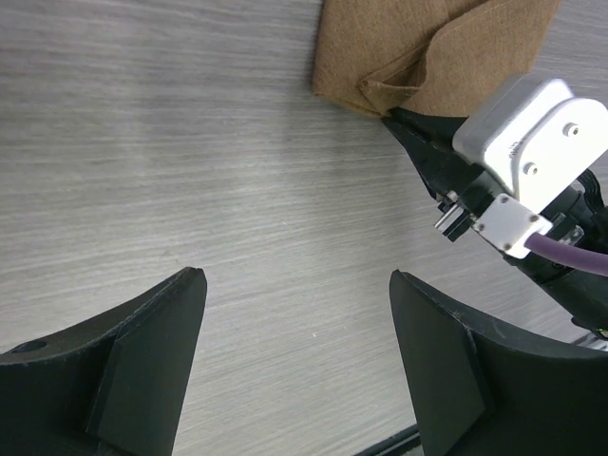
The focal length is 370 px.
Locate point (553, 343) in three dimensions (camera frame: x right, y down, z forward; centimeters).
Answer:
(5.0, 2.3, 7.4)

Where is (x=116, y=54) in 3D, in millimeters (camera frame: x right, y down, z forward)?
(-105, -98, 206)

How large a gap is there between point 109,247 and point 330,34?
205mm

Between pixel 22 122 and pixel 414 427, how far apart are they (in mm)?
500

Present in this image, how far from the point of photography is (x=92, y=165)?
0.707 feet

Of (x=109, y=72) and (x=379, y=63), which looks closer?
(x=109, y=72)

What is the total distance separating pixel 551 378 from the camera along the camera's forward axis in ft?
0.18

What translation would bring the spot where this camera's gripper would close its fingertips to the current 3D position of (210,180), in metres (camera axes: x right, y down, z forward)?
(-0.061, -0.052, 0.103)

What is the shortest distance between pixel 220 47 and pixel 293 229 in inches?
5.41

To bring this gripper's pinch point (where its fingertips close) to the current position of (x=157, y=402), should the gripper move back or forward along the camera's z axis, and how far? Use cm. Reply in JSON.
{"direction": "back", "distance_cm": 5.1}

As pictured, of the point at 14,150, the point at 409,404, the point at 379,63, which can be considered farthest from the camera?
the point at 409,404

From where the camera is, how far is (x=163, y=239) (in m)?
0.25

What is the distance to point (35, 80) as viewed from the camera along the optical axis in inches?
7.56

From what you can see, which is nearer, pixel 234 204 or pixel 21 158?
pixel 21 158

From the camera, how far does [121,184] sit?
0.23 meters

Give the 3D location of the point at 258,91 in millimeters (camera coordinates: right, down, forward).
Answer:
(-31, -94, 252)

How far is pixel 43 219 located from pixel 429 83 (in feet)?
0.99

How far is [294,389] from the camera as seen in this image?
344mm

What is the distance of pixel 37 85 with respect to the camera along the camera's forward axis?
193 millimetres

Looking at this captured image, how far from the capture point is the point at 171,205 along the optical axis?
0.801 ft

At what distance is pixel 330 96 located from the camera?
0.902 ft

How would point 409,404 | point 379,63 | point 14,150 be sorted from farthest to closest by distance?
point 409,404 → point 379,63 → point 14,150

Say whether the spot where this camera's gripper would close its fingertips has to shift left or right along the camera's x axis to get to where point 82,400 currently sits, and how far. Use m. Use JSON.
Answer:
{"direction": "left", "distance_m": 0.036}

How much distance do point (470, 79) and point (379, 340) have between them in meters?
0.27

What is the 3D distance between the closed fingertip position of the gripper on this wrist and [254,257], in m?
0.14

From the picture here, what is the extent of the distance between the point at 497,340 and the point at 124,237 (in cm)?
22.2

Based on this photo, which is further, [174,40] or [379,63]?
[379,63]
